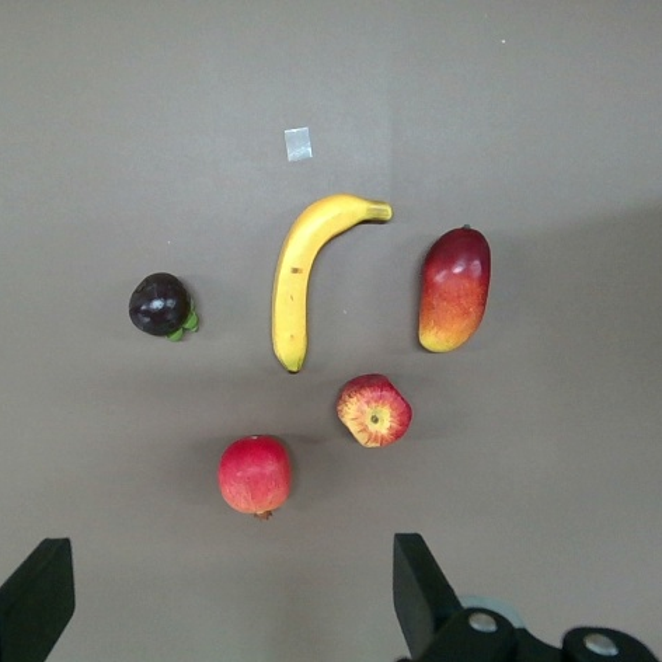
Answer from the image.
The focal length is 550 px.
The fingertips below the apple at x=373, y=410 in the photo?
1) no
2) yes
2)
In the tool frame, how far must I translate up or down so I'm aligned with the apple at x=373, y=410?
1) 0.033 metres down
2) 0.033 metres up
1)
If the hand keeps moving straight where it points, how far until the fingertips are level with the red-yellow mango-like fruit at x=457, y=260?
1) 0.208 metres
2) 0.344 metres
2)
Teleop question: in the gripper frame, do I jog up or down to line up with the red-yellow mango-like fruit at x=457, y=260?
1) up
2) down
1)
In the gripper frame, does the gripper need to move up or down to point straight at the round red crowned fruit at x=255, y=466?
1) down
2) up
1)
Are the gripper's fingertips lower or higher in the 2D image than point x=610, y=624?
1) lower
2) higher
2)
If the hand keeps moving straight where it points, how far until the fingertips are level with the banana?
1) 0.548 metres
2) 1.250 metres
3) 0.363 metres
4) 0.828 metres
3)
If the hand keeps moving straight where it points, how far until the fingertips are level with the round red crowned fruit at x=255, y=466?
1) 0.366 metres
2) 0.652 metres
1)
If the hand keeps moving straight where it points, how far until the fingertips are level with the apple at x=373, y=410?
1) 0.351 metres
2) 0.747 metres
1)
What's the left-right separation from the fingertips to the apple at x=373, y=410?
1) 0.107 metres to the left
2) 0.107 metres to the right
2)
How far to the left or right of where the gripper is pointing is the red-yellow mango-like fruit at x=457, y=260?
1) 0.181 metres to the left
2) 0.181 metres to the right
2)
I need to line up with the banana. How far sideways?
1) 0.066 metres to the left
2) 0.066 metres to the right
2)
